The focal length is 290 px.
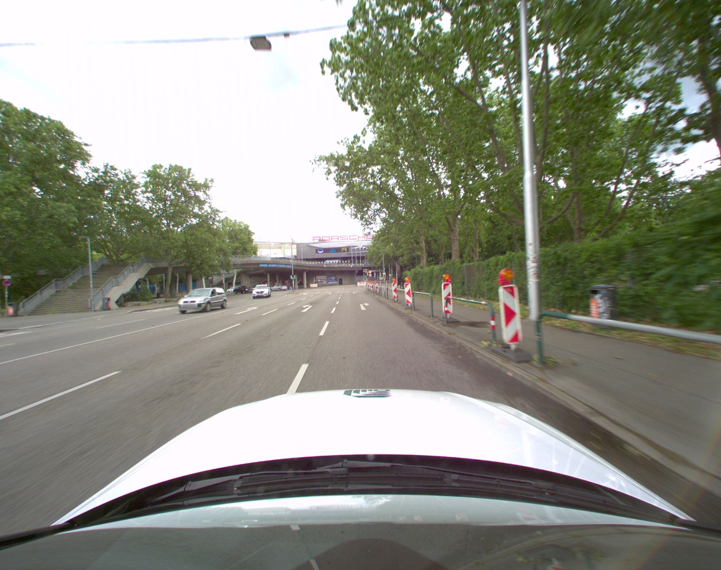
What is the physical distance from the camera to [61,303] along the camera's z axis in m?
24.2

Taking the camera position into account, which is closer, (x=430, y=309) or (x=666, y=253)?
(x=666, y=253)

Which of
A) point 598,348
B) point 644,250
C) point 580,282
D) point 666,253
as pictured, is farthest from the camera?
point 580,282

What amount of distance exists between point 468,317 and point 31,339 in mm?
15398

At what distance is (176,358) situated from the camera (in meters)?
6.17

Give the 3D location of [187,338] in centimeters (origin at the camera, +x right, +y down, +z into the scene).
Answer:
(-514, 155, 852)

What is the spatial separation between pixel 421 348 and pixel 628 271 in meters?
5.47

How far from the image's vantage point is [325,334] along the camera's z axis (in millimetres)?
8476

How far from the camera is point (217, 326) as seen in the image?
35.7ft

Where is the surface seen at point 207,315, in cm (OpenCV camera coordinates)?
(-836, 162, 1572)

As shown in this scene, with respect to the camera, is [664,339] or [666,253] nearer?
[664,339]

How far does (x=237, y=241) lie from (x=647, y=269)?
81.9 metres

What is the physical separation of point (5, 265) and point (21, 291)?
5053mm

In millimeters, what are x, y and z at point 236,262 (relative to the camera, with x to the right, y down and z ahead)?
(-22538, -4115, 52075)

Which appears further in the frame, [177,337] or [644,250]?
[177,337]

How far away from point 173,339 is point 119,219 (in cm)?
3630

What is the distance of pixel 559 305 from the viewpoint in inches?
369

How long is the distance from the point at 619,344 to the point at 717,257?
2019mm

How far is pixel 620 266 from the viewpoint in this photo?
7.05 meters

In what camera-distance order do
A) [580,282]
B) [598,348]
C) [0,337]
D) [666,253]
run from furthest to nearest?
[0,337]
[580,282]
[666,253]
[598,348]

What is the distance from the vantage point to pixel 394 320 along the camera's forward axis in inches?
436

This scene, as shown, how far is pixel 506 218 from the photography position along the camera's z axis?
13483 millimetres

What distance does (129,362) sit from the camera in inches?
238
